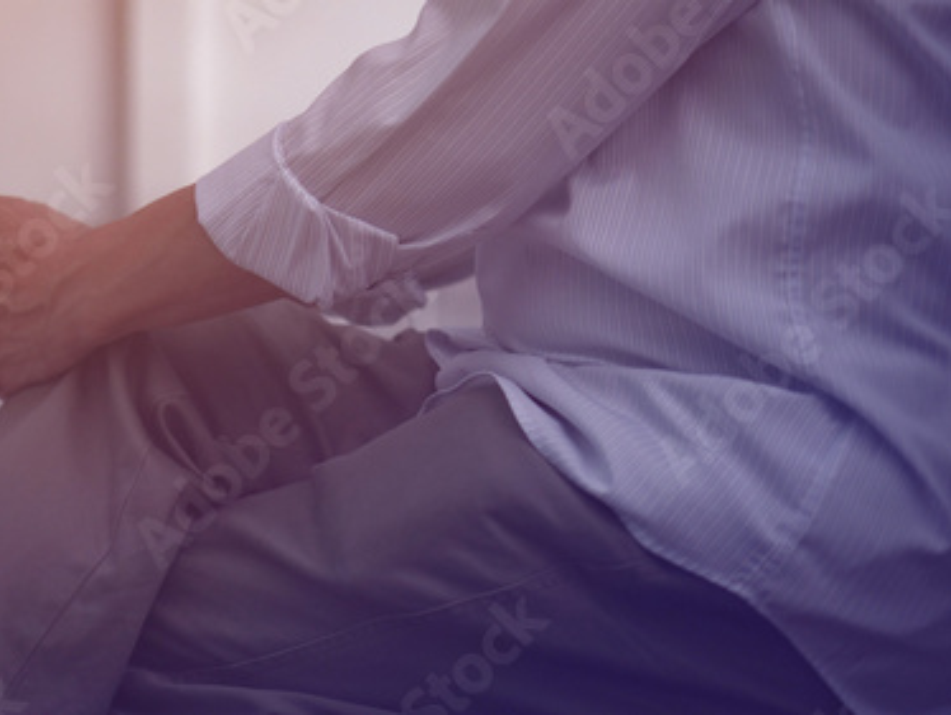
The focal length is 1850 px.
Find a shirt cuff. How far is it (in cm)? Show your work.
Pixel: (288, 230)
Edges: (204, 176), (375, 283)
Apparent span = sqrt((375 - 204)^2 + (283 - 176)^2) = 202 px
Physical span ≈ 11.5 cm
Distance = focal length * physical span / apparent span = 1850 * 11.5 / 202 = 105.3 cm
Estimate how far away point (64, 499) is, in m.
1.032
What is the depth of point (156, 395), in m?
1.094
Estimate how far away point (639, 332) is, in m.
1.029
